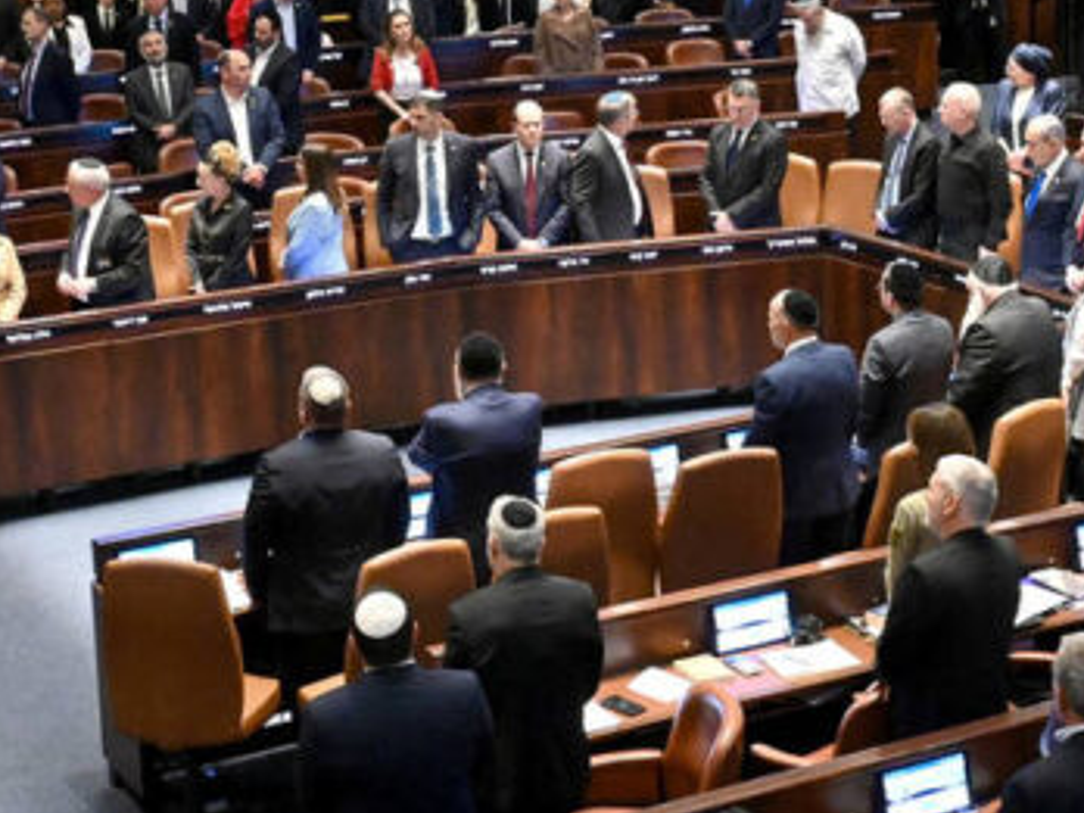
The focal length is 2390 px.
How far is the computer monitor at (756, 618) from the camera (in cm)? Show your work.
Edge pixels: (710, 632), (792, 615)
True size ≈ 23.7 cm
Size in pixels = √((792 − 710)² + (632 − 615)²) = 84 px
Distance = focal length × true size / size in pixels = 2390 × 23.7 / 84 = 674.3 cm
